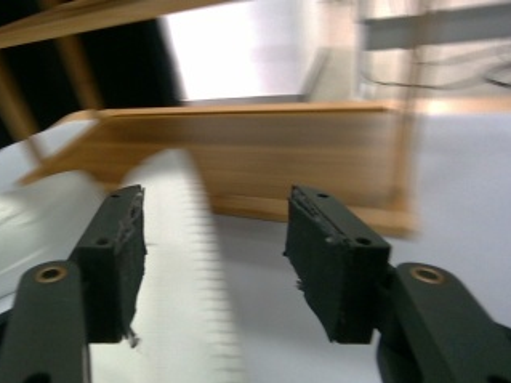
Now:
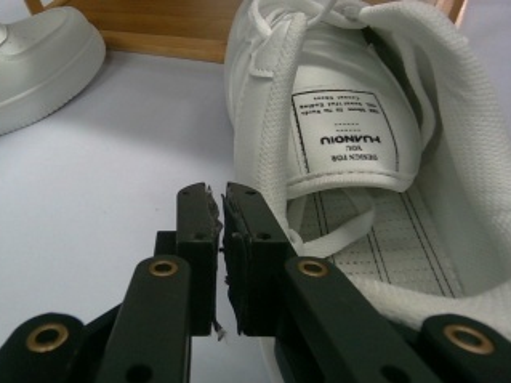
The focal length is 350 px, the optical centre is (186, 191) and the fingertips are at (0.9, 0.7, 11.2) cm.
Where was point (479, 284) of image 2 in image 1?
out of view
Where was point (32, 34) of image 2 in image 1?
[43, 201]
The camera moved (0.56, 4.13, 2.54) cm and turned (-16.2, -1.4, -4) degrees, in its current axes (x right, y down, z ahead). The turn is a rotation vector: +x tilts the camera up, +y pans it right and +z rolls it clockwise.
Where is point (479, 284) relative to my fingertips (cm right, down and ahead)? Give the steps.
Same point in image 1: out of view, so can't triangulate
Depth by eye ≈ 13.0 cm
Right of the camera = (x − centre x) × depth / focal length = (479 − 186) × 13.0 / 350 = 10.9 cm
Down from the camera = (y − centre y) × depth / focal length = (284 − 191) × 13.0 / 350 = 3.5 cm
From the fingertips = (right, down, depth) − fingertips = (10.9, 3.5, 13.0) − (0.9, 0.7, 11.2) = (10.0, 2.8, 1.8) cm
Between the fingers? no
